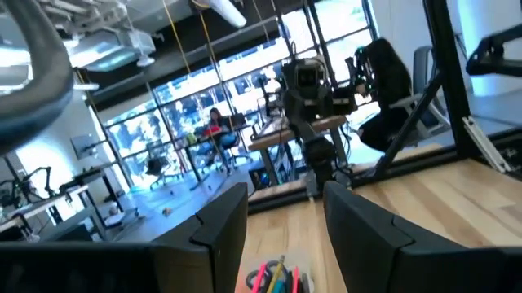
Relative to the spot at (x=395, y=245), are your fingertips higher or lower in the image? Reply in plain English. In the image, the fingertips appear higher than the spot at (x=395, y=245).
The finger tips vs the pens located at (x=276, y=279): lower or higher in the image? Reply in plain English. In the image, the finger tips appear higher than the pens located at (x=276, y=279).
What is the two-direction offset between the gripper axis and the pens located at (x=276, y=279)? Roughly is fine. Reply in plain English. Go 1 centimetre right and 29 centimetres down.
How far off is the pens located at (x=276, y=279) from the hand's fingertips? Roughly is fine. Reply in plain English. Something like 38 centimetres.
